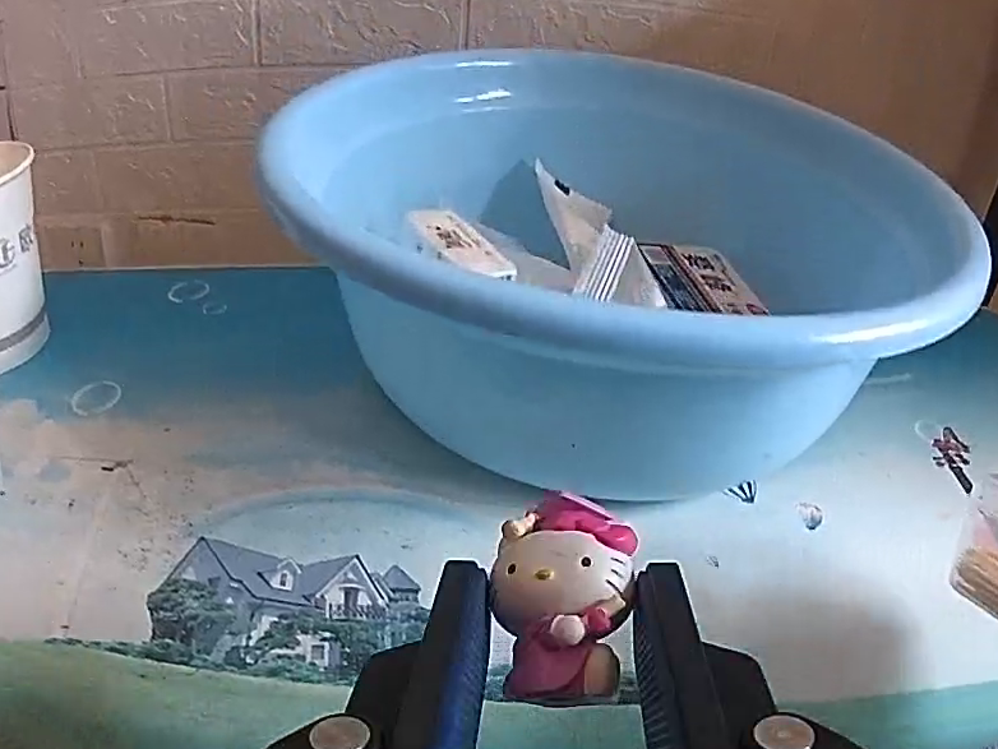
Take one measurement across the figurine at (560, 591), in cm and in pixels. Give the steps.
Real size ≈ 3.3 cm
Edges: (549, 700), (570, 495)
Size in the image = √((570 - 549)² + (700 - 495)²) = 206 px
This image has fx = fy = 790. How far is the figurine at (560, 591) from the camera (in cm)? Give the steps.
Distance = focal length · real size / size in the image = 790 · 3.3 / 206 = 12.7 cm
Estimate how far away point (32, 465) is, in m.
0.234
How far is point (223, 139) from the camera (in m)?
0.710
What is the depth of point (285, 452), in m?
0.258
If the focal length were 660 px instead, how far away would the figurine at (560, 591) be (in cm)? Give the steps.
Distance = focal length · real size / size in the image = 660 · 3.3 / 206 = 10.6 cm
